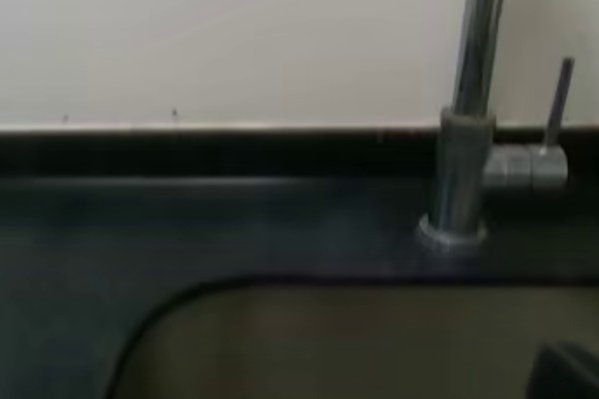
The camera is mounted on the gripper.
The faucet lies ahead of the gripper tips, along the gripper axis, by 11.3 inches.
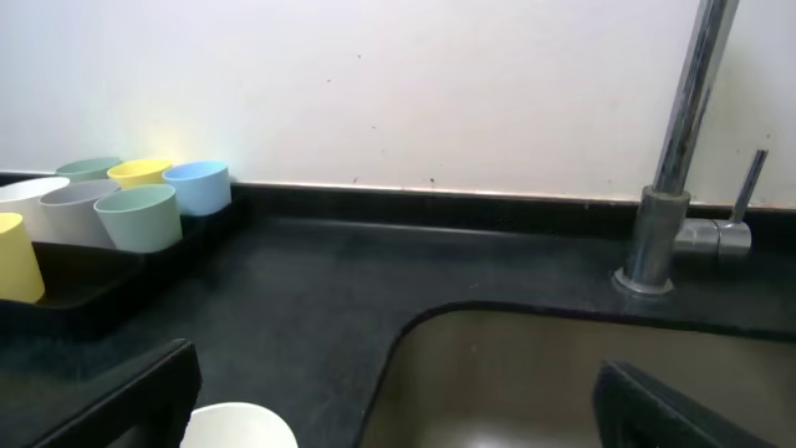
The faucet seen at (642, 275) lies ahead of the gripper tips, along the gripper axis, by 10.1 inches.
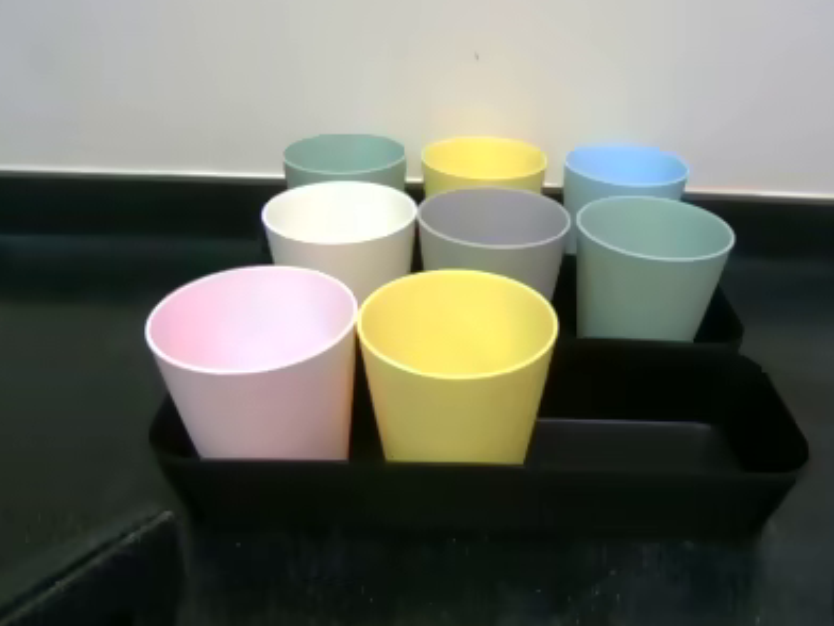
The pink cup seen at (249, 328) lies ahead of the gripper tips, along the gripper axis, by 7.3 inches.
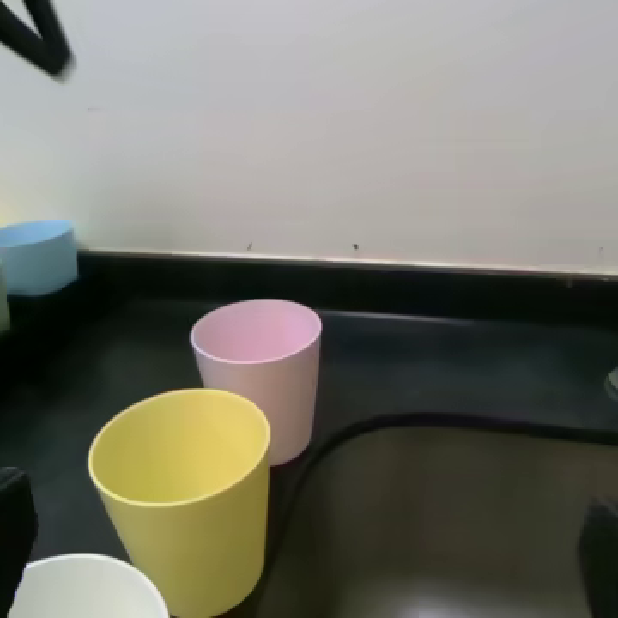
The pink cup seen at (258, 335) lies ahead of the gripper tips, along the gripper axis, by 9.2 inches.
